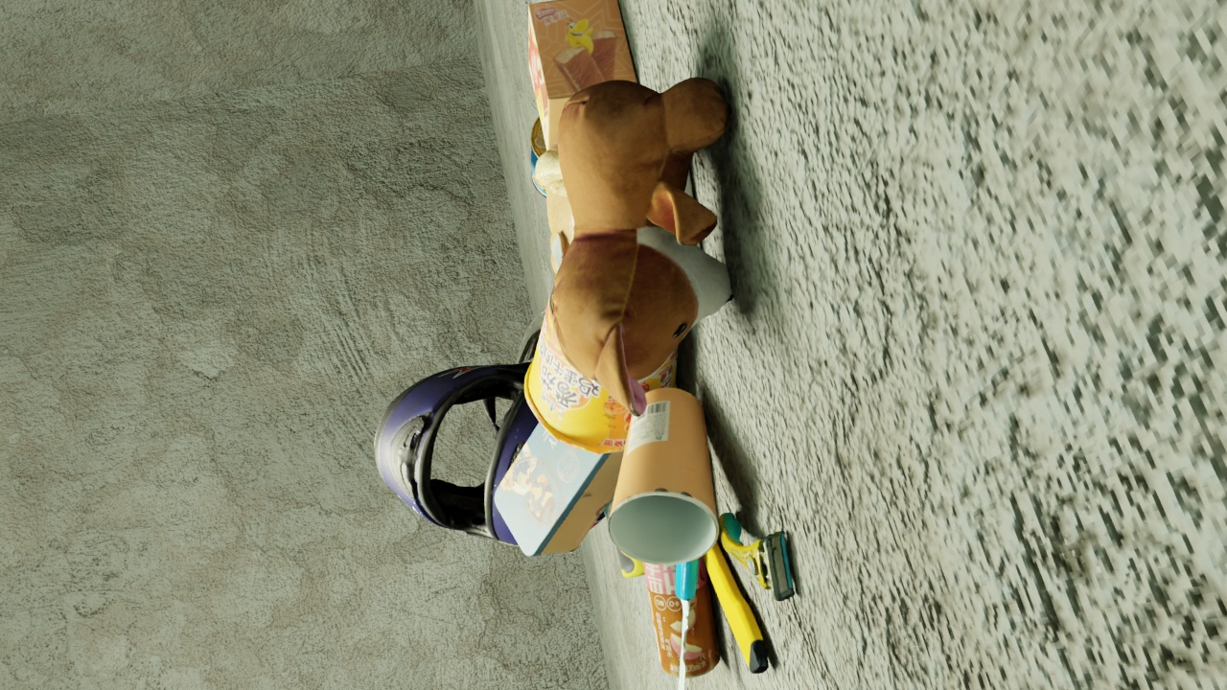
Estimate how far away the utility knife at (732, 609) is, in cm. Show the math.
Opposite edges: (710, 548), (764, 671)
True size parallel to the image plane: about 10.6 cm
Apparent size = sqrt((764 - 710)^2 + (671 - 548)^2) = 134 px
Focal length: about 880 px
Distance from the camera = focal length * true size / apparent size = 880 * 10.6 / 134 = 69.6 cm
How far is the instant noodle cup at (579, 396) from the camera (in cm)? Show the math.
Opposite edges: (536, 343), (673, 385)
True size parallel to the image plane: about 12.2 cm
Apparent size = sqrt((673 - 536)^2 + (385 - 343)^2) = 143 px
Distance from the camera = focal length * true size / apparent size = 880 * 12.2 / 143 = 75.1 cm
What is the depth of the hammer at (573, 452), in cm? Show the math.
Opposite edges: (544, 320), (528, 555)
True size parallel to the image plane: about 26.9 cm
Apparent size = sqrt((544 - 528)^2 + (555 - 320)^2) = 236 px
Distance from the camera = focal length * true size / apparent size = 880 * 26.9 / 236 = 100.3 cm
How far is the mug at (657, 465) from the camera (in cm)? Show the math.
Opposite edges: (663, 388), (663, 565)
True size parallel to the image plane: about 13.4 cm
Apparent size = 565 - 388 = 177 px
Distance from the camera = focal length * true size / apparent size = 880 * 13.4 / 177 = 66.6 cm
